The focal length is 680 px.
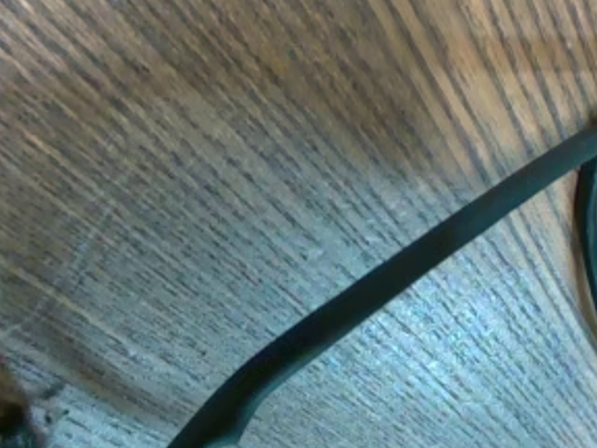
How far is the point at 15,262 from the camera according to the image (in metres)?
0.089

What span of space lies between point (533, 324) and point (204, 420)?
6.4cm

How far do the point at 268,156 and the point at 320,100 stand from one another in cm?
1.0

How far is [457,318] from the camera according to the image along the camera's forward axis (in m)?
0.119

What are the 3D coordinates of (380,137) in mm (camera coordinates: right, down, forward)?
(12, -12, 97)

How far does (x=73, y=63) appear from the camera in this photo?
0.261 feet

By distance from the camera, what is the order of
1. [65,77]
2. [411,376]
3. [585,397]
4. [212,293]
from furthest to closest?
[585,397]
[411,376]
[212,293]
[65,77]

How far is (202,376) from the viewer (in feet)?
0.352

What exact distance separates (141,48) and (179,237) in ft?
0.086

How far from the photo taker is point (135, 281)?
0.314 ft

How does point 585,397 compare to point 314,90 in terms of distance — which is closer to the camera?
point 314,90

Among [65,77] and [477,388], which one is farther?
[477,388]

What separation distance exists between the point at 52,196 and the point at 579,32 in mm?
78

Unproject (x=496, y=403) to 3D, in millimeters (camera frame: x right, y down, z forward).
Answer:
(41, 37, 135)

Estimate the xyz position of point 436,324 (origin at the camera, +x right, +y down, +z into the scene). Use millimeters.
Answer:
(25, 18, 118)

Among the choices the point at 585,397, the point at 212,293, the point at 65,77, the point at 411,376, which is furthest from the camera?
the point at 585,397

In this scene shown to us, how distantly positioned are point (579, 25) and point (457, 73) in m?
0.021

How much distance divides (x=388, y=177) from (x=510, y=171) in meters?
0.022

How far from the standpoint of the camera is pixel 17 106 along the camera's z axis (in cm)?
8.0

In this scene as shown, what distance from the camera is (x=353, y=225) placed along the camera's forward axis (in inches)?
4.03

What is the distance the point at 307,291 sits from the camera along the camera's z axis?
0.346 feet

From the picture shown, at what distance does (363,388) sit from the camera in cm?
12.0

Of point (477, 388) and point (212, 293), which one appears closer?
point (212, 293)
